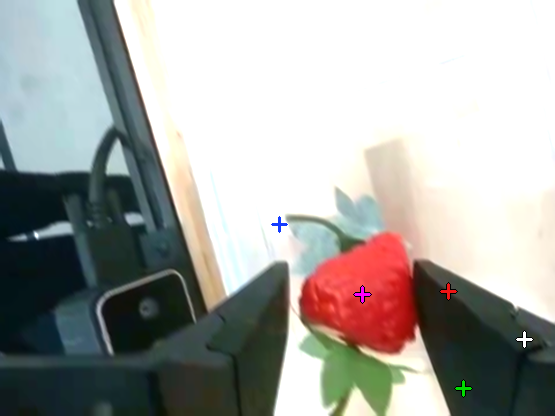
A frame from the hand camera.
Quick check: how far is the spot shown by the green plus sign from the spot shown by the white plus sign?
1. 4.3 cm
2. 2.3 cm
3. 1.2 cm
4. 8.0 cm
2
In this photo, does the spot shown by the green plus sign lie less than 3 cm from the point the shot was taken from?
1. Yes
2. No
2
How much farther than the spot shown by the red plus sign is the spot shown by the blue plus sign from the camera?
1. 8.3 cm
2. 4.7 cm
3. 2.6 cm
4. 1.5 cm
1
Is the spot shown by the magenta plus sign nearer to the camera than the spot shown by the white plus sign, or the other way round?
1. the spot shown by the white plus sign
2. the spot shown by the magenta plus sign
1
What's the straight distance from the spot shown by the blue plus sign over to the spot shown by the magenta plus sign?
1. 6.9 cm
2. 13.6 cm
1
